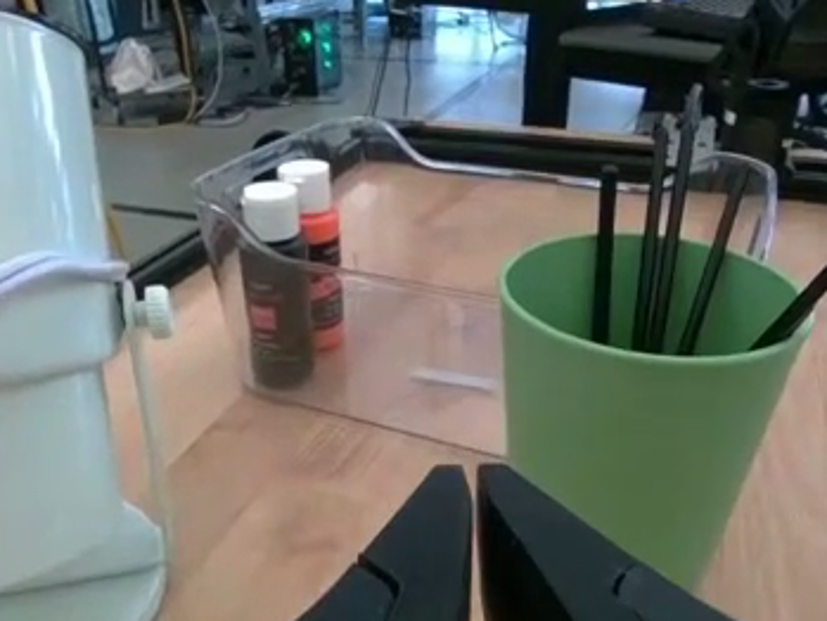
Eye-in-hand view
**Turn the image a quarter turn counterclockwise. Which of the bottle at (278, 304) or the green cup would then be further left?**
The bottle

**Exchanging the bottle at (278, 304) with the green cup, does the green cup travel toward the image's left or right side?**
Left

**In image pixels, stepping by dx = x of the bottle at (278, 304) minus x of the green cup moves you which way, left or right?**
Left

